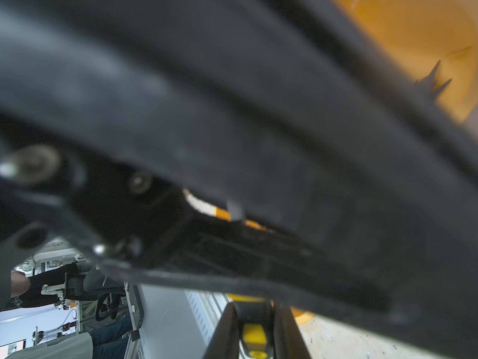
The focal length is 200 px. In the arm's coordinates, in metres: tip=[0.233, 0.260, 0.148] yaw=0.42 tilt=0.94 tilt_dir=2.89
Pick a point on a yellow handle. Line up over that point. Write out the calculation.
Yellow handle: pixel (253, 337)
Where the gripper would land: (363, 251)
Error right in the picture ≈ 0.011 m (measured in the arm's xy plane; from this camera angle, the point appears left of the landing spot)
Error up in the picture ≈ -0.006 m
Picture right, in the arm's axes = (cos(yaw), sin(yaw)) = (cos(0.42), sin(0.42)) = (0.913, 0.408)
Picture up, in the arm's axes = (-sin(yaw), cos(yaw)) = (-0.408, 0.913)
Move = error right × picture right + error up × picture up = 0.011 × (0.913, 0.408) + (-0.006) × (-0.408, 0.913) = (0.012, -0.001) m
Goal = tip + move = (0.233, 0.260) + (0.012, -0.001) = (0.245, 0.259) m
Distance to move = √(0.012² + (-0.001)²) = 0.012 m
Already lined up (within 0.02 m)? 0.012 < 0.02, so yes
